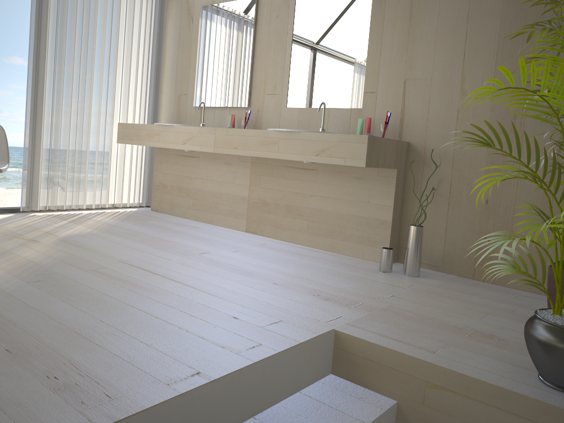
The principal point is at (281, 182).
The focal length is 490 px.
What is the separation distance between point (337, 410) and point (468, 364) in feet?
1.49

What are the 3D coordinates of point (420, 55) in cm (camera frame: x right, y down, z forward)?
(86, -79, 304)

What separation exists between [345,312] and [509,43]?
5.85ft

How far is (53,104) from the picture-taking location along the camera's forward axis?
12.5 feet

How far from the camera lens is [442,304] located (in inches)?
89.5

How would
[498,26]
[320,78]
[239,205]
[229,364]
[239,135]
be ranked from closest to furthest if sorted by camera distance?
[229,364]
[498,26]
[239,135]
[320,78]
[239,205]

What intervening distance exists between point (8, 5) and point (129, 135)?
1084cm

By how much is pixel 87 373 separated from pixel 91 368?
0.03 m

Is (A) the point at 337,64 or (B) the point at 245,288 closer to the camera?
(B) the point at 245,288

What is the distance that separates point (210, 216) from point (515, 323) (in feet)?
8.27

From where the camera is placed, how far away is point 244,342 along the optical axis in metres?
1.63

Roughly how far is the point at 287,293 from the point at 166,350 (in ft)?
2.66

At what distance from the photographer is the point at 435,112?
2.97 m

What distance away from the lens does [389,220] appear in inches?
119

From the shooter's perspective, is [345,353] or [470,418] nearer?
[470,418]

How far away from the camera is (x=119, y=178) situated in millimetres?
4342

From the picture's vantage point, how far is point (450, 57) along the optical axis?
2918mm

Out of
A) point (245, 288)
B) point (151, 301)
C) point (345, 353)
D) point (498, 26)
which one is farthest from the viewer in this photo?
point (498, 26)

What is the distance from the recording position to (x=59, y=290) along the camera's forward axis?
2006mm

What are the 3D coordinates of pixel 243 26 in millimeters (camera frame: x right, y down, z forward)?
(-314, -1259, 3948)

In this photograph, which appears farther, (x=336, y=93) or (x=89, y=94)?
(x=89, y=94)

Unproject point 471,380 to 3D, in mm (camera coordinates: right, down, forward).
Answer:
(588, 615, 1511)

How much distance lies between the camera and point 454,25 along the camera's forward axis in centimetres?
290
